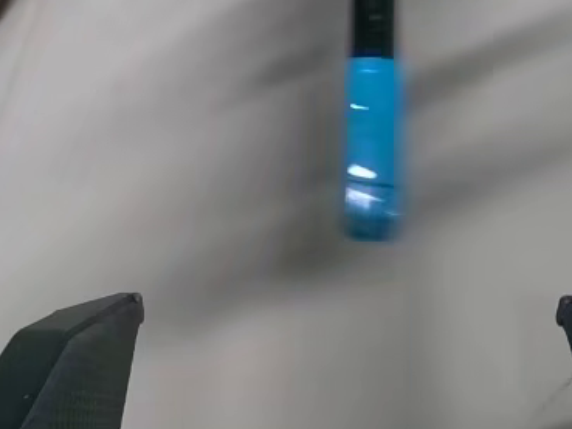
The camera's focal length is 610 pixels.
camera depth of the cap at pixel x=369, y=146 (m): 0.099
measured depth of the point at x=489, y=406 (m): 0.115
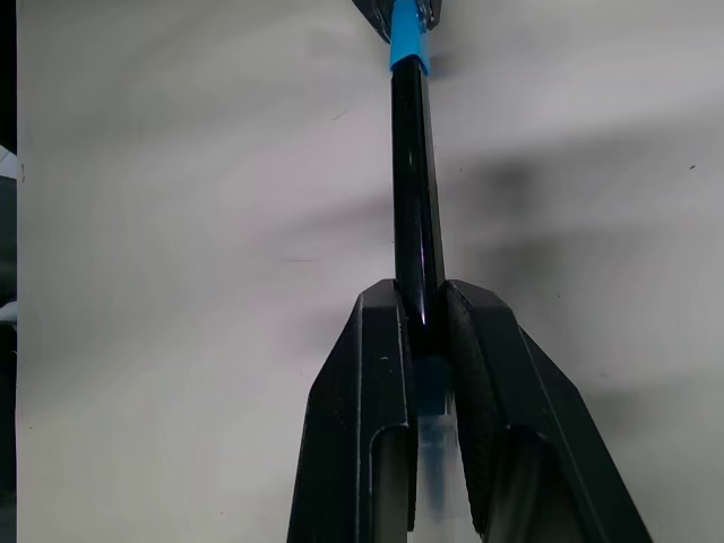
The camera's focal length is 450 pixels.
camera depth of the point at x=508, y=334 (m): 0.070
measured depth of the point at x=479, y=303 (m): 0.077
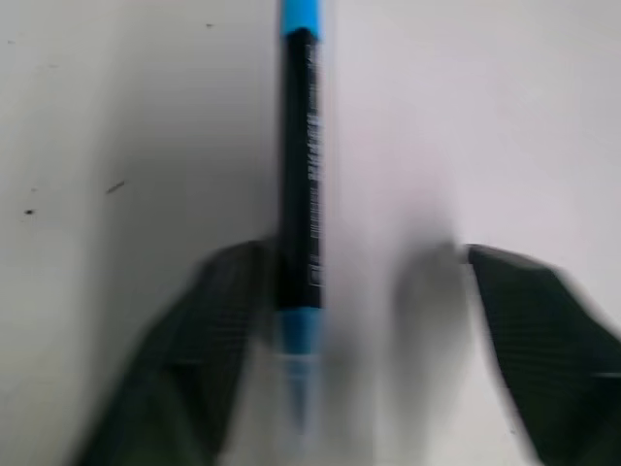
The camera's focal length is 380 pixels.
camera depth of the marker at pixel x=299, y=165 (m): 0.095
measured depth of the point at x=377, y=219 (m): 0.108
